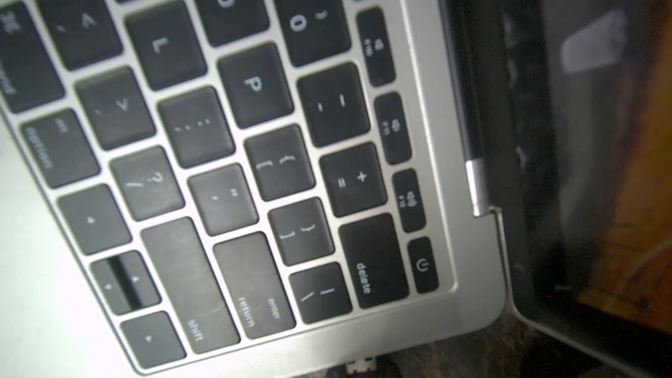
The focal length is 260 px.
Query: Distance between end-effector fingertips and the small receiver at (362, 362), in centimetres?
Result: 0.7
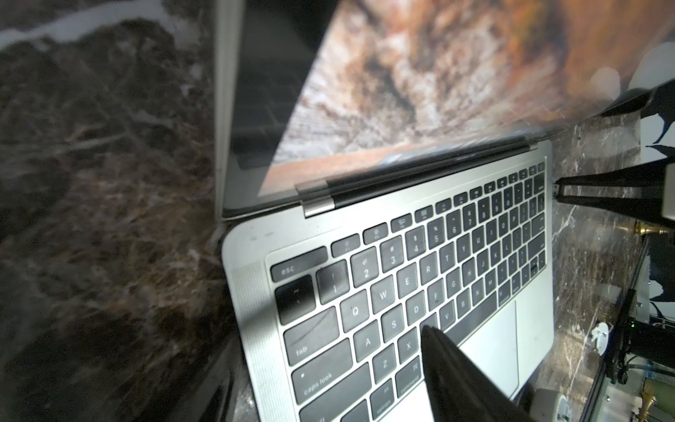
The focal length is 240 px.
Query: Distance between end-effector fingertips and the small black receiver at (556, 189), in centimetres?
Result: 28.5
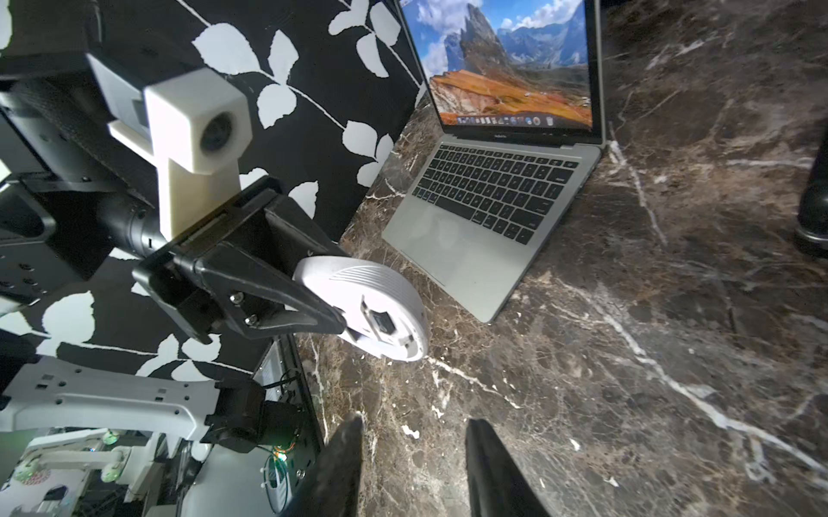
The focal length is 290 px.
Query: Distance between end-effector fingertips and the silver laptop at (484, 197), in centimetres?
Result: 34.8
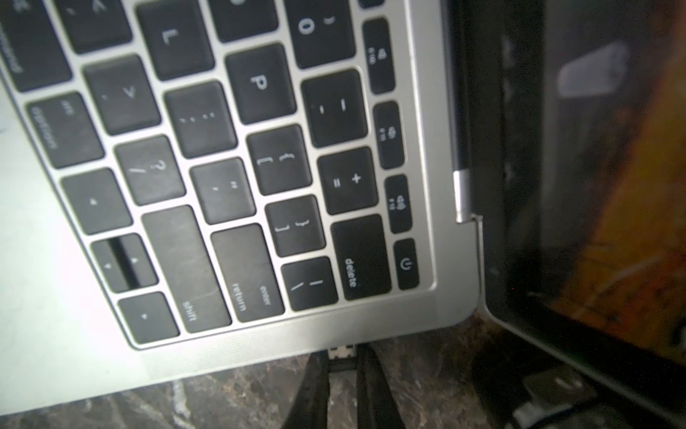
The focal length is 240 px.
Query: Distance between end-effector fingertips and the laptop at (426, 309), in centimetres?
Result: 3.9
